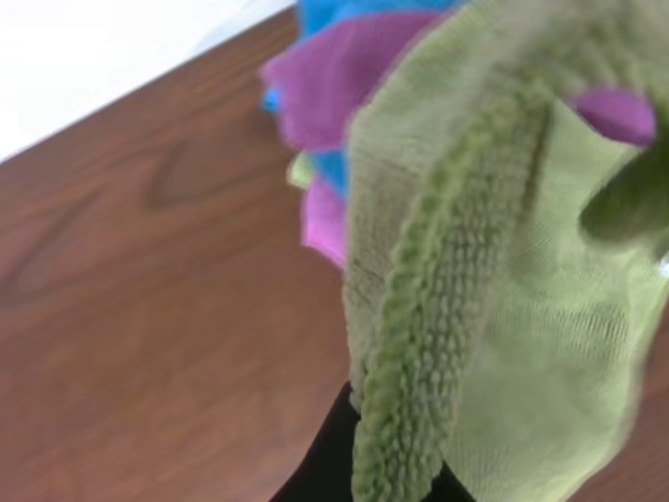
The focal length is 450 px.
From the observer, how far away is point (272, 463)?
0.909ft

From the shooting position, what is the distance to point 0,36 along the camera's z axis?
0.310m

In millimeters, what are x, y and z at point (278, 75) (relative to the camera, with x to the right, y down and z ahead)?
(-32, -101, 264)

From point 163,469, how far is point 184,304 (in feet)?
0.339

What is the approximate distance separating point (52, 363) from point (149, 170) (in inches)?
5.89

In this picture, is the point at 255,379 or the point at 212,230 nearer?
the point at 255,379

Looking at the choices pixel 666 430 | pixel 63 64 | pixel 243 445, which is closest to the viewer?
pixel 666 430

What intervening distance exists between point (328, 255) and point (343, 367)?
0.233 ft

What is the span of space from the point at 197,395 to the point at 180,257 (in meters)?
0.093

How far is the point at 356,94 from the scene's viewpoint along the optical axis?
0.753ft

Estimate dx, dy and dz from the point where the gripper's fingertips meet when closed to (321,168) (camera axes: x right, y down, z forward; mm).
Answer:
(-15, -83, 173)

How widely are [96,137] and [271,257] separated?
17.6cm

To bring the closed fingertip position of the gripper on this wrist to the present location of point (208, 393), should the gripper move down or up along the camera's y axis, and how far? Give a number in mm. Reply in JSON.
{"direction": "down", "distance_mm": 57}

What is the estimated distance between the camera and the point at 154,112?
0.353 m

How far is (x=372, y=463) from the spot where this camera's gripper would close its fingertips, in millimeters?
29

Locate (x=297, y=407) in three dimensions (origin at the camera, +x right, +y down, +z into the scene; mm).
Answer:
(-22, 96, 281)

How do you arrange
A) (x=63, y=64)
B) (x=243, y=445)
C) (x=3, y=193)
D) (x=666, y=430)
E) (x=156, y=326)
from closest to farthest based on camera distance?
(x=666, y=430) → (x=243, y=445) → (x=156, y=326) → (x=63, y=64) → (x=3, y=193)

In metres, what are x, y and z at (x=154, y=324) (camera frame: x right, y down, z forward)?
(-0.121, 0.049, 0.315)

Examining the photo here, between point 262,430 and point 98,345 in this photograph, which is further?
point 98,345

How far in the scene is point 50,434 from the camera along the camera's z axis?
316mm

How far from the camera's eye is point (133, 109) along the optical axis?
14.08 inches

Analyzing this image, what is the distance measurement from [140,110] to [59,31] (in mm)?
68

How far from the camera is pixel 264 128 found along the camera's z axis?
328mm

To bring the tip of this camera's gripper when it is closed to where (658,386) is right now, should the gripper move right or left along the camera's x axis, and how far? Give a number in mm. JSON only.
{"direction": "right", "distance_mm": 173}

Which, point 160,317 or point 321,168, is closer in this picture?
point 321,168

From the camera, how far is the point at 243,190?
0.321 meters

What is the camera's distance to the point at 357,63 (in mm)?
228
